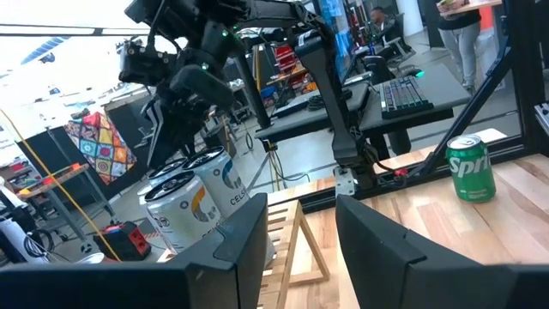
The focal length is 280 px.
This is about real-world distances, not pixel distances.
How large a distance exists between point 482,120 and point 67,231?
4.96 meters

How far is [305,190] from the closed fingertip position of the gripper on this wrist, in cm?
75.0

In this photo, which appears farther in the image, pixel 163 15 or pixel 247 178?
pixel 247 178

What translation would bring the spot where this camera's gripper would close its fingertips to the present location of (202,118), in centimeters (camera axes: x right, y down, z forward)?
(-9.9, -6.5, 22.1)

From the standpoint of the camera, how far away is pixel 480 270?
1.59 inches

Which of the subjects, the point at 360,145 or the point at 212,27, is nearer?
the point at 212,27

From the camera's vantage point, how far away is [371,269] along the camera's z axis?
7.5 centimetres

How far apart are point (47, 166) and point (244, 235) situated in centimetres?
537.5

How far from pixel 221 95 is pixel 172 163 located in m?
0.11

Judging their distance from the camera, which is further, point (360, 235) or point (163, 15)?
point (163, 15)

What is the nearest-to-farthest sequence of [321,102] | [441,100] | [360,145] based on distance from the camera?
1. [360,145]
2. [441,100]
3. [321,102]

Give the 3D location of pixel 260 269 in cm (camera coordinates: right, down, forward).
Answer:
(-0.5, 3.6, 8.8)

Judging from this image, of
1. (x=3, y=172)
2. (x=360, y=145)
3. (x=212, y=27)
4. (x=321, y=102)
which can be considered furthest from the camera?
(x=3, y=172)

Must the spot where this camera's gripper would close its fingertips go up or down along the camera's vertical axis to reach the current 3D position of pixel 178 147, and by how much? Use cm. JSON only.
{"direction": "up", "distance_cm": 3.1}

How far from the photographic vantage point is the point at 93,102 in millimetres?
4671

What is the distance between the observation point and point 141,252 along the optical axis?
2793 mm

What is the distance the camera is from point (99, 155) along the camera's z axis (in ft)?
15.28

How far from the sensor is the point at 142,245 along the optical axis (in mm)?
2857

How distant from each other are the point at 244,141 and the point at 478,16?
11.638 ft

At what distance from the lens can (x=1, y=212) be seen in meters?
2.62

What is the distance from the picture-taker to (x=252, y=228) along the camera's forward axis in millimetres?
74

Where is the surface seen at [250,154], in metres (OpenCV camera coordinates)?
(-0.401, -0.033, 4.283)

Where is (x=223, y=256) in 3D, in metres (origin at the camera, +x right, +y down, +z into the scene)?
(-0.012, 0.021, 0.060)

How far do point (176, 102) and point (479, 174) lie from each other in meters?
0.53

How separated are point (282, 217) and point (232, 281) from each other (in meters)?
0.40

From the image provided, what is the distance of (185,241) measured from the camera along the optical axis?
0.26 meters

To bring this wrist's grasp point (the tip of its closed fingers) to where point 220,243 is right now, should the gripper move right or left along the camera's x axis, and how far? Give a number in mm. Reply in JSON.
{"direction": "left", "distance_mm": 23}
